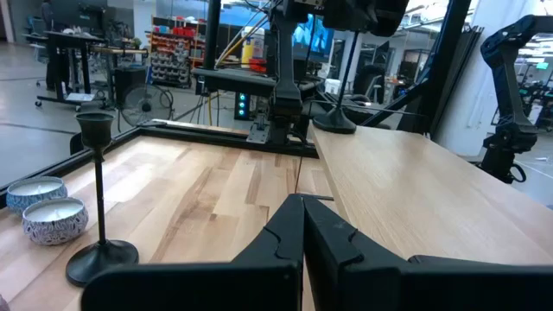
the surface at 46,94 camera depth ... 3978 millimetres
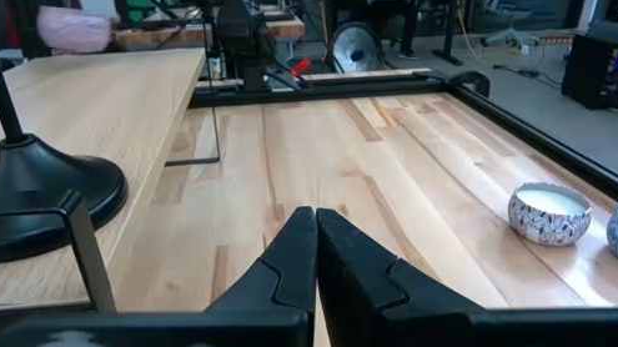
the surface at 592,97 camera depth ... 3115 millimetres
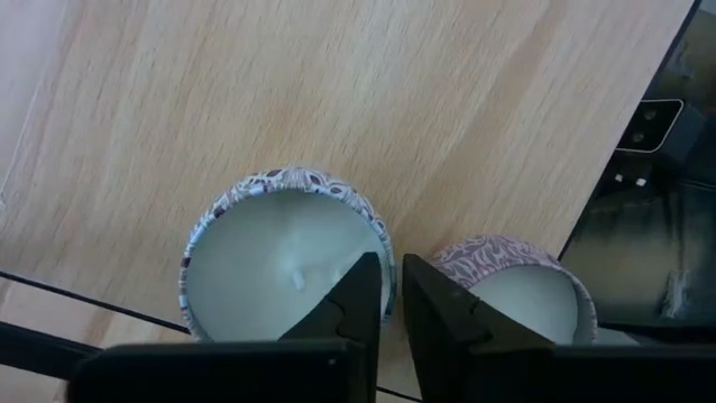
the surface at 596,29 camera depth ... 160 millimetres
